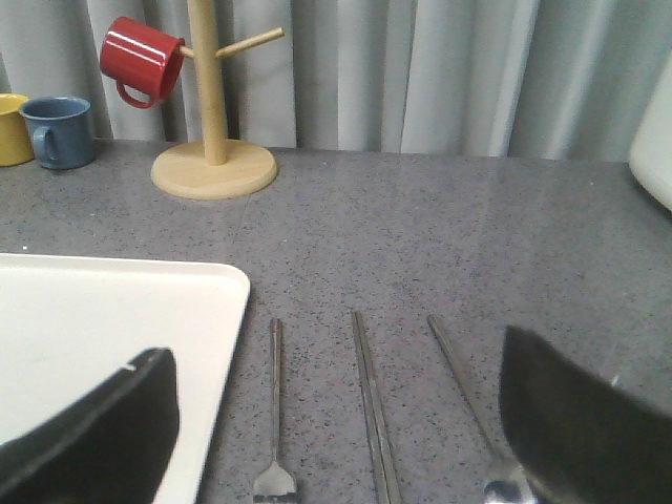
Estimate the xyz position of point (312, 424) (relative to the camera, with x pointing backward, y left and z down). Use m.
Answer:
(-0.339, 0.013, 0.121)

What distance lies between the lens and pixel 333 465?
0.32m

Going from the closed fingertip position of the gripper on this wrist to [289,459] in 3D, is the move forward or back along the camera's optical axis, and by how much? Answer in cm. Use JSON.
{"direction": "forward", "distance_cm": 20.2}

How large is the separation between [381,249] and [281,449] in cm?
23.8

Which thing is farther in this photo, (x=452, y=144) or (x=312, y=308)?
(x=452, y=144)

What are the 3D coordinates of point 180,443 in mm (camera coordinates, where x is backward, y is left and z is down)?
(-324, 95, 126)

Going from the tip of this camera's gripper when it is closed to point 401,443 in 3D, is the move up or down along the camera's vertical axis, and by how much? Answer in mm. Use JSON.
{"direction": "down", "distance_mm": 97}

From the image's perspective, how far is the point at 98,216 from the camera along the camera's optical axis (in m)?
0.55

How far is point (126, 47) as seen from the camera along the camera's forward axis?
53.9 centimetres

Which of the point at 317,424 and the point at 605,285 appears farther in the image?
the point at 605,285

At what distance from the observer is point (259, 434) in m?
0.33

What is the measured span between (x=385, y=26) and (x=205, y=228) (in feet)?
1.12

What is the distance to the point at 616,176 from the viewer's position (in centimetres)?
66.4

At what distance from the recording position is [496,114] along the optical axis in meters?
0.69

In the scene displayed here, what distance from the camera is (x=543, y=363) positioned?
3.84 inches

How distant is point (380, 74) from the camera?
67.8 centimetres

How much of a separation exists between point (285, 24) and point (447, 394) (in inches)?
18.56

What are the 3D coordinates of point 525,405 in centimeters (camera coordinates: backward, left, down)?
(-10.3, -3.8, 3.3)

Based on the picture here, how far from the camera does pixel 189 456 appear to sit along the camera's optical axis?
1.040ft

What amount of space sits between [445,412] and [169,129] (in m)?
0.55

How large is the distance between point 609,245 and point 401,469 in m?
0.35

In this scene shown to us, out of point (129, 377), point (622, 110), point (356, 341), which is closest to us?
point (129, 377)

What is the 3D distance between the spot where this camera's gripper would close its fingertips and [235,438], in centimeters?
24.1

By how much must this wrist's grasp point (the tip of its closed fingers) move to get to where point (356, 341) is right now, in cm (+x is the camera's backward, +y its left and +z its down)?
(-28.4, -1.5, 4.7)

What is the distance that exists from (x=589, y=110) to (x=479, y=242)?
0.30 meters

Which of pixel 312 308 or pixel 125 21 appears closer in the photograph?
pixel 312 308

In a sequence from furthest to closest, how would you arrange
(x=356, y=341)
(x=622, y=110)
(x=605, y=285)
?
(x=622, y=110) > (x=605, y=285) > (x=356, y=341)
